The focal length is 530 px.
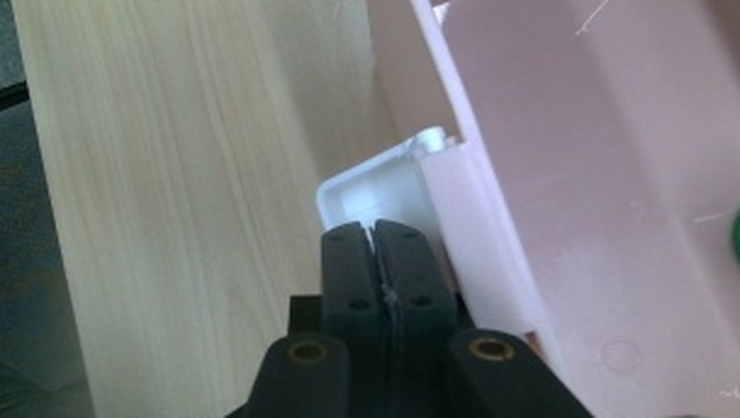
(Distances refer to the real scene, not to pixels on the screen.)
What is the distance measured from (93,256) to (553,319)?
0.19 meters

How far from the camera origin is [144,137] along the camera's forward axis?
230 millimetres

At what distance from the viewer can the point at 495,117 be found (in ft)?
0.71

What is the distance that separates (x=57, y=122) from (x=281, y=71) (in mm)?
107

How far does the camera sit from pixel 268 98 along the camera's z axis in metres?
0.23

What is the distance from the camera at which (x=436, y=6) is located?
225mm

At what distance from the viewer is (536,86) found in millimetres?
218

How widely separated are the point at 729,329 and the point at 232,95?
21.5cm

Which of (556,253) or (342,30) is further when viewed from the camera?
(342,30)

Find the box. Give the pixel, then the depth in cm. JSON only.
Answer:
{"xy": [561, 164], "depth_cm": 21.3}

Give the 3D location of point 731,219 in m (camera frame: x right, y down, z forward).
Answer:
(0.133, 0.004, 0.207)

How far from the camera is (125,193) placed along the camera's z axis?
0.744 ft

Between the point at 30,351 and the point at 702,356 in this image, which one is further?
the point at 30,351

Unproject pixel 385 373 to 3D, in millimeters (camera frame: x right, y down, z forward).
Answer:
(2, 25, 80)

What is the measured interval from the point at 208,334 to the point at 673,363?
0.18 meters

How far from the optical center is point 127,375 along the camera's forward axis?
21.5 cm

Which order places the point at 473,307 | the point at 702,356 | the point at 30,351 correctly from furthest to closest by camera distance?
the point at 30,351 → the point at 702,356 → the point at 473,307

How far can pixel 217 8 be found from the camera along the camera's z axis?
9.31 inches
